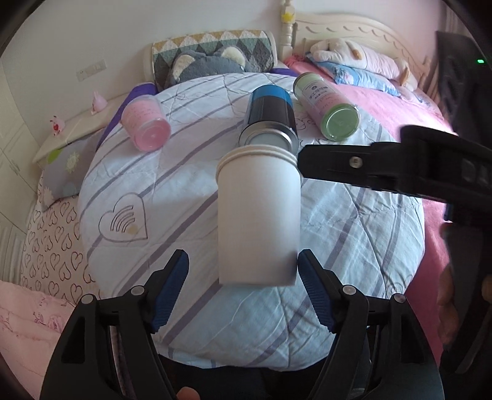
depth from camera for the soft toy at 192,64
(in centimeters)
71.5 cm
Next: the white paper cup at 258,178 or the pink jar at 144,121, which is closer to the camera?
the white paper cup
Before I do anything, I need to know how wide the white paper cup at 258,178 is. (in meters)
0.056 m
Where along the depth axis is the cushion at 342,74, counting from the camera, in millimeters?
760 mm
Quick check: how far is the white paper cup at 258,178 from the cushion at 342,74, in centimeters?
108.9 cm
